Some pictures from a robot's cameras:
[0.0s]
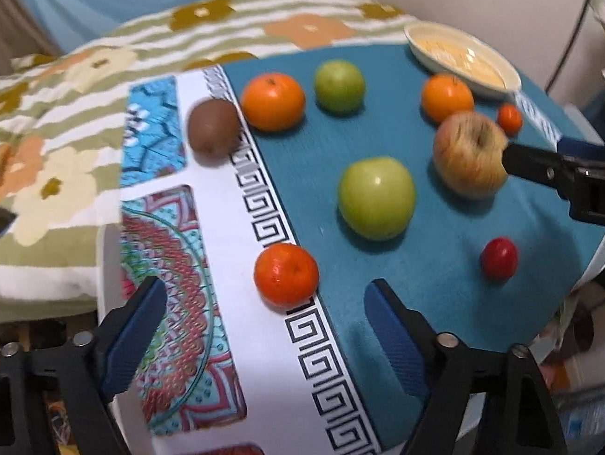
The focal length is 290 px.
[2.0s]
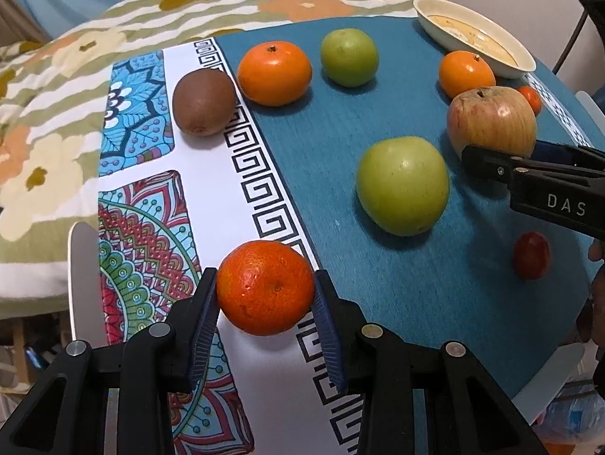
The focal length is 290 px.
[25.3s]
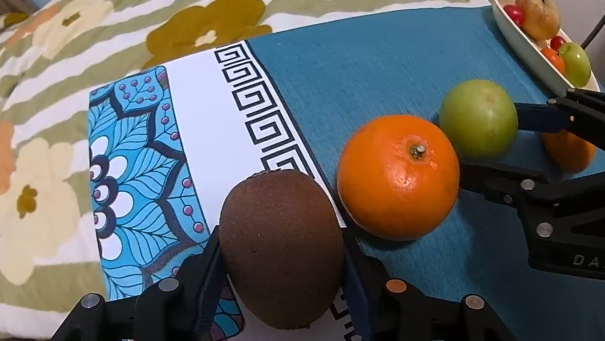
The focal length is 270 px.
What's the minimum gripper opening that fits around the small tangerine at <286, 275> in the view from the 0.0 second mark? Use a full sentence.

A grasp on the small tangerine at <286, 275> in the view from the 0.0 second mark requires a jaw opening of about 1.5 inches.

